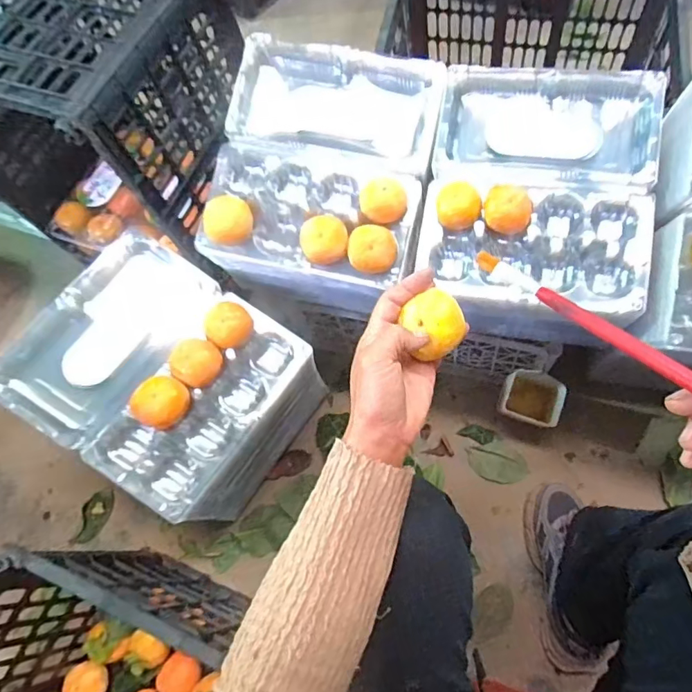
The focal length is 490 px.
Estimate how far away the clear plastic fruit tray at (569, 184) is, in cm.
59.0
